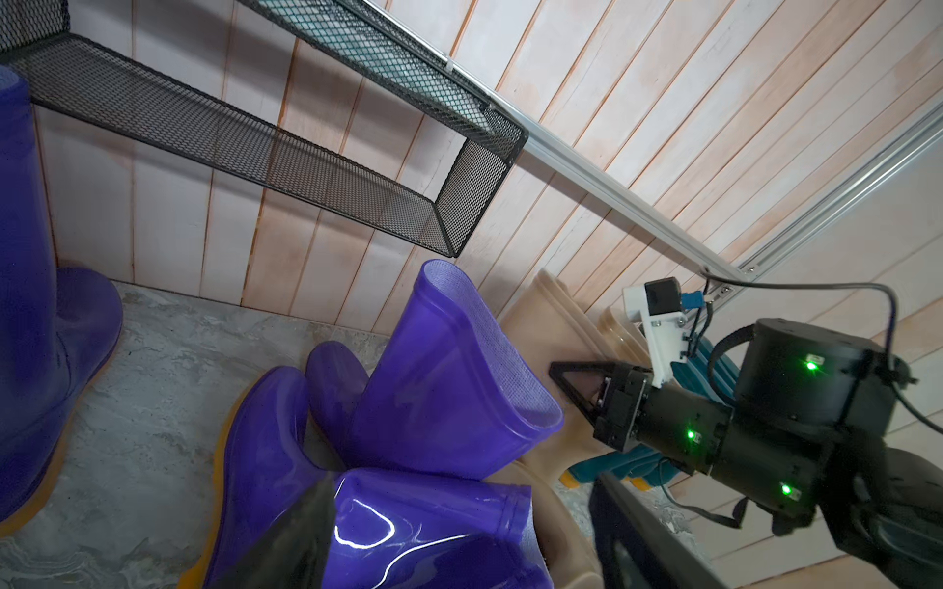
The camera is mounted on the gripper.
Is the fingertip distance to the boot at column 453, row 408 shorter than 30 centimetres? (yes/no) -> yes
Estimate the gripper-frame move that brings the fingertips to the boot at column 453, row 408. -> left: 0.7 centimetres, down: 8.5 centimetres, forward: 11.9 centimetres
